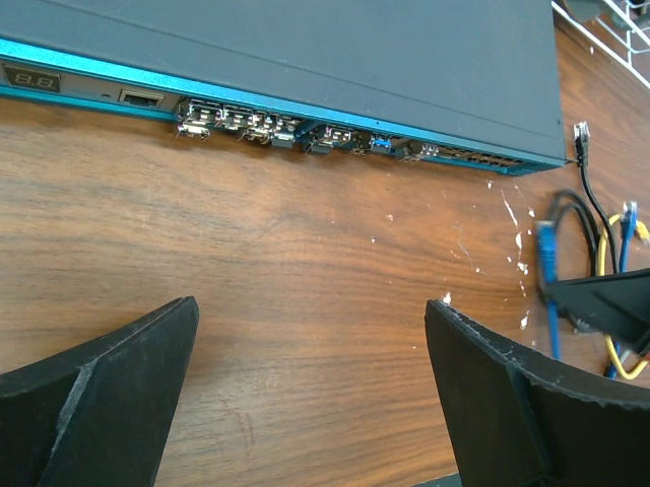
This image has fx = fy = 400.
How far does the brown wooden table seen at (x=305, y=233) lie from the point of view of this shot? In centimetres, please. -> Around 22.2 centimetres.
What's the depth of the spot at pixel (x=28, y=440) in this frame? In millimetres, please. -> Somewhere near 65 millimetres.
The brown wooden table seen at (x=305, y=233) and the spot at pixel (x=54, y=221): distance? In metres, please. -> About 0.116 metres.
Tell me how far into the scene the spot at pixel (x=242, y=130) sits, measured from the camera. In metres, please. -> Somewhere near 0.183 metres.
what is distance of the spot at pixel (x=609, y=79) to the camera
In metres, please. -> Its depth is about 0.485 metres.
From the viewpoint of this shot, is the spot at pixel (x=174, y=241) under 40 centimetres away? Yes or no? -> Yes
